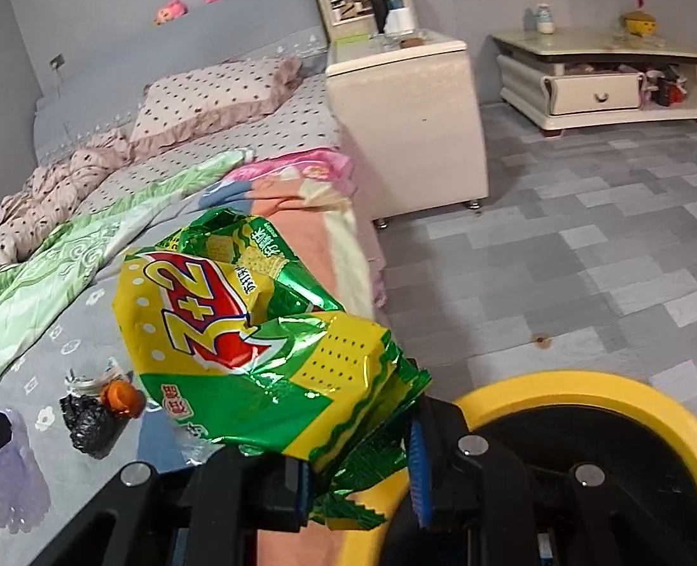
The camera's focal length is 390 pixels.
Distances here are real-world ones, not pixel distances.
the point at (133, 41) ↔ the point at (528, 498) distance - 99.3 inches
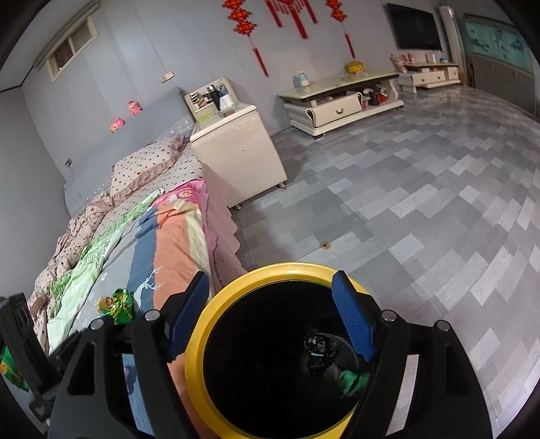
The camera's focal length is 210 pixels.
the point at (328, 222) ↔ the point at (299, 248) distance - 8.3 inches
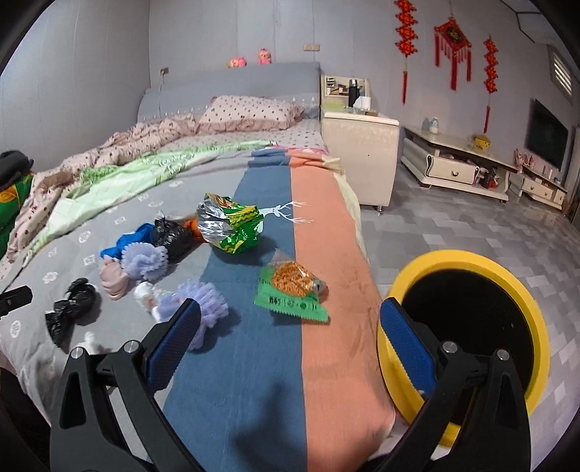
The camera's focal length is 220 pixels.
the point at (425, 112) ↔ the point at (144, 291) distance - 107.6 inches
